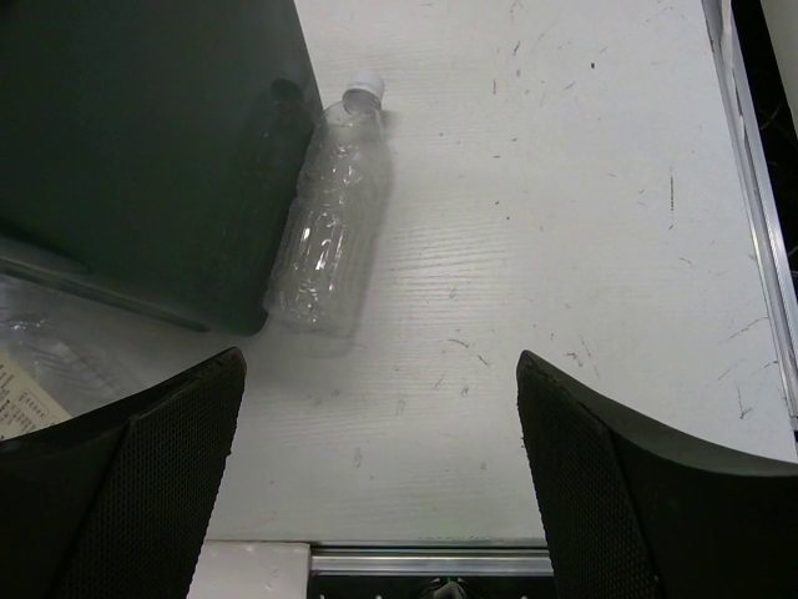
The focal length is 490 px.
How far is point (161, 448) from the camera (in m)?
0.10
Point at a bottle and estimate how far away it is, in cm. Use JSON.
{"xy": [322, 267], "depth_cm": 34.1}
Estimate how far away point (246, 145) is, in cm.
28.2
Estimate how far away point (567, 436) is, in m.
0.10
